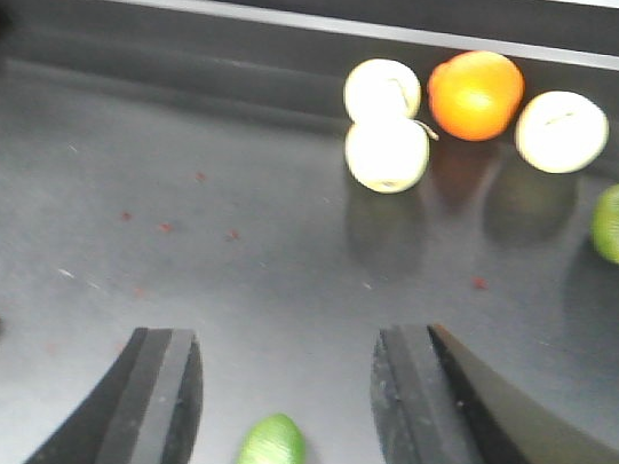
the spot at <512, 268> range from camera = 551mm.
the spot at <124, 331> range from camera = 517mm.
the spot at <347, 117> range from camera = 686mm.
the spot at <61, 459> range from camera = 76mm.
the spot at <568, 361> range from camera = 495mm.
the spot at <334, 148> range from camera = 655mm.
